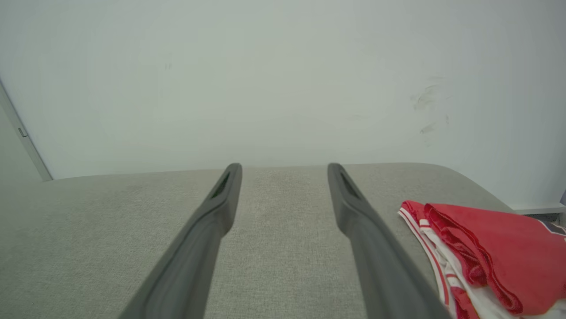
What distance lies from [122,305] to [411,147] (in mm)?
743

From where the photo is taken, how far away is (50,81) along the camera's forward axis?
70.1 centimetres

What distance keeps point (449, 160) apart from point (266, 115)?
1.922 feet

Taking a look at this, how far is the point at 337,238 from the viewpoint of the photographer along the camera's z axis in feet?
0.93

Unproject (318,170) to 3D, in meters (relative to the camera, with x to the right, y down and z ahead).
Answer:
(0.083, 0.033, 0.480)

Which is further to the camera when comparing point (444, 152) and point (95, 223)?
point (444, 152)

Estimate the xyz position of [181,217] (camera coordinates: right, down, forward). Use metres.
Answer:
(-0.161, 0.100, 0.348)

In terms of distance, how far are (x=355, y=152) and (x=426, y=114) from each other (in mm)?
222

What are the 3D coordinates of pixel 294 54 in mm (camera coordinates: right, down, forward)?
(36, -279, 594)

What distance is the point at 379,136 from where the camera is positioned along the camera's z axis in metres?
0.66

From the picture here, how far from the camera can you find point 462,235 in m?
0.23

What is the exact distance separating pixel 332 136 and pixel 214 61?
0.41m

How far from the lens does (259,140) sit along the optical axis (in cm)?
69.8

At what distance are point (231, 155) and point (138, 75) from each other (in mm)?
378

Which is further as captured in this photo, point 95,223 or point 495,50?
point 495,50

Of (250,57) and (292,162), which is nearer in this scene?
(250,57)

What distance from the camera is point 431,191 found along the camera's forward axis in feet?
1.23

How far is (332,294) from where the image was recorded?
8.65 inches

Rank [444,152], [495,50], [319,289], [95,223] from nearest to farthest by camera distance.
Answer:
[319,289] < [95,223] < [495,50] < [444,152]

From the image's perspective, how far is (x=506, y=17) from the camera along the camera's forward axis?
50.0cm

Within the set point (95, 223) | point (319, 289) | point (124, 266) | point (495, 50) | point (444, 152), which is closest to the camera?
point (319, 289)

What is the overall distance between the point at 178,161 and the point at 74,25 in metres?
0.51

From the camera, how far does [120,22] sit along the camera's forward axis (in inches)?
24.08
